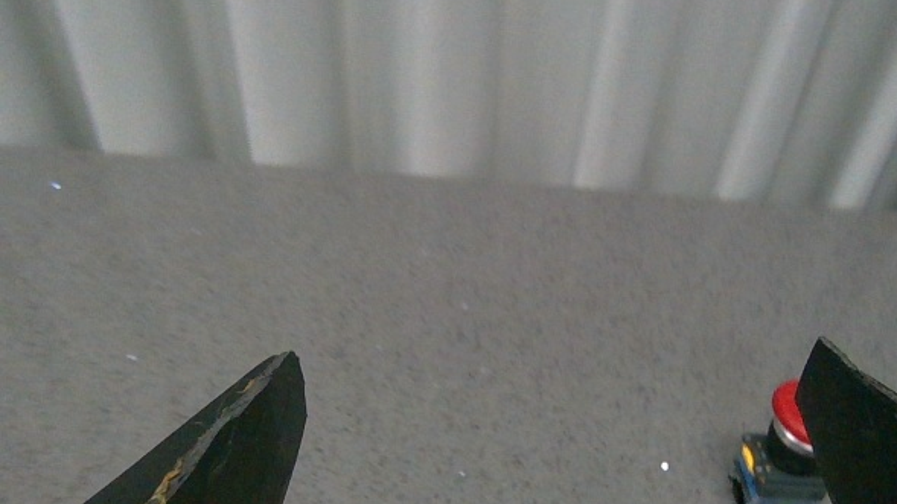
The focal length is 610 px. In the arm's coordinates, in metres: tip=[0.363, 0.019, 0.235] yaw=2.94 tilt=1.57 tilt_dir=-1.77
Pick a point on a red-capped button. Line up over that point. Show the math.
Red-capped button: pixel (780, 460)
Spot straight below the gripper: below the picture
Gap right in the picture ≈ 0.149 m
Gap up in the picture ≈ 0.122 m
Picture right, in the arm's axes = (cos(yaw), sin(yaw)) = (cos(2.94), sin(2.94)) = (-0.980, 0.200)
Picture up, in the arm's axes = (-sin(yaw), cos(yaw)) = (-0.200, -0.980)
Move = gap right * picture right + gap up * picture up = 0.149 * (-0.980, 0.200) + 0.122 * (-0.200, -0.980) = (-0.170, -0.090) m
Target = tip + move = (0.363, 0.019) + (-0.170, -0.090) = (0.193, -0.071) m
Length of the move = sqrt((-0.170)^2 + (-0.090)^2) = 0.192 m
Lined up before moving (within 0.02 m)? 0.192 >= 0.02, so no
